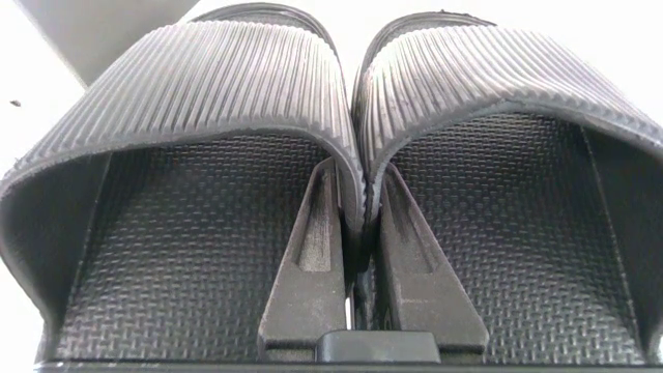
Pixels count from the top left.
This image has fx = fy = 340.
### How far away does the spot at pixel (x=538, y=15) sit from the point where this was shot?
36.4cm

